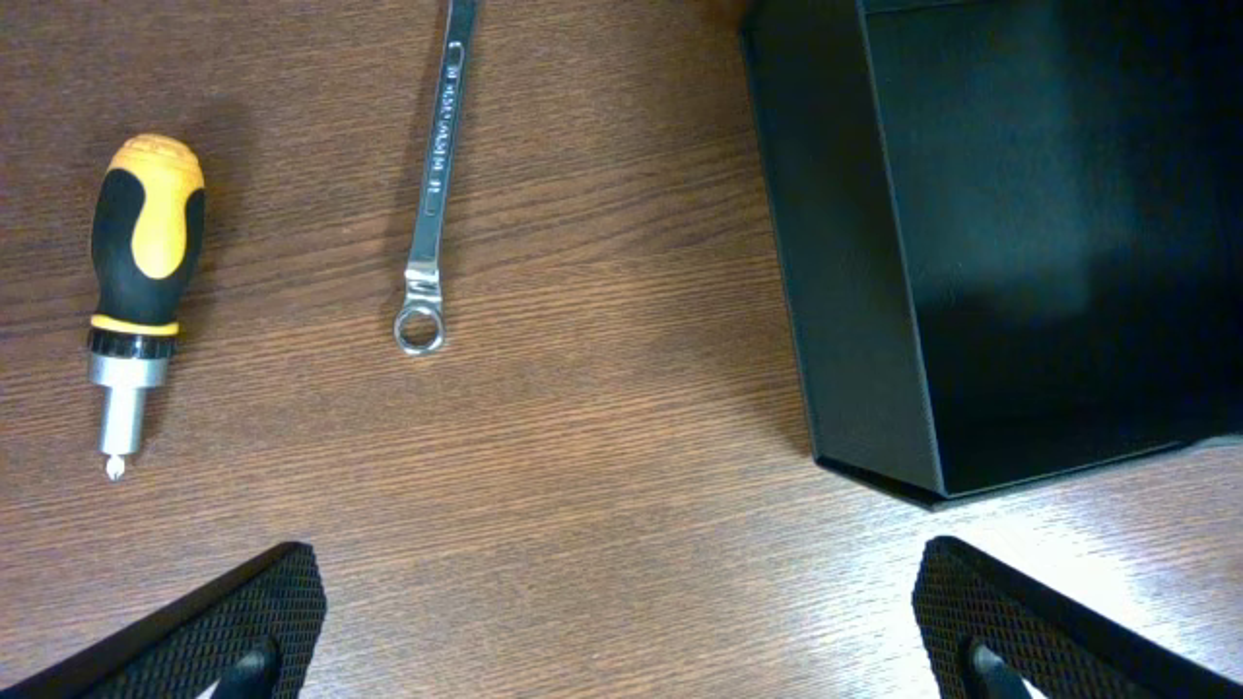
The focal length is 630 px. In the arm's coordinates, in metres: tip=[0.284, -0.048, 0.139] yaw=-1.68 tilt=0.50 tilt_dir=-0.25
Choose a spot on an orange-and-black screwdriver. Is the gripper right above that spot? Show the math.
Orange-and-black screwdriver: at (134, 245)
Spot straight below the gripper: (588, 453)
Offset right in the image ≈ -0.151 m
Offset up in the image ≈ 0.071 m
Image right, in the arm's axes = (cos(yaw), sin(yaw)) = (cos(-1.68), sin(-1.68)) = (-0.109, -0.994)
Image up, in the arm's axes = (-sin(yaw), cos(yaw)) = (0.994, -0.109)
Move = offset right · image right + offset up · image up = -0.151 · (-0.109, -0.994) + 0.071 · (0.994, -0.109) = (0.087, 0.142) m
Goal = tip + move = (0.284, -0.048) + (0.087, 0.142) = (0.371, 0.094) m
Length of the move = √(0.087² + 0.142²) = 0.167 m
Lined up (within 0.02 m)? 0.167 ≥ 0.02, so no
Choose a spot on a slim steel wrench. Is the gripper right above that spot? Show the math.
Slim steel wrench: at (437, 175)
Spot straight below the gripper: (588, 453)
Offset right in the image ≈ -0.057 m
Offset up in the image ≈ 0.102 m
Image right, in the arm's axes = (cos(yaw), sin(yaw)) = (cos(-1.68), sin(-1.68)) = (-0.109, -0.994)
Image up, in the arm's axes = (-sin(yaw), cos(yaw)) = (0.994, -0.109)
Move = offset right · image right + offset up · image up = -0.057 · (-0.109, -0.994) + 0.102 · (0.994, -0.109) = (0.108, 0.046) m
Goal = tip + move = (0.284, -0.048) + (0.108, 0.046) = (0.392, -0.002) m
Length of the move = √(0.108² + 0.046²) = 0.117 m
Lined up (within 0.02 m)? 0.117 ≥ 0.02, so no
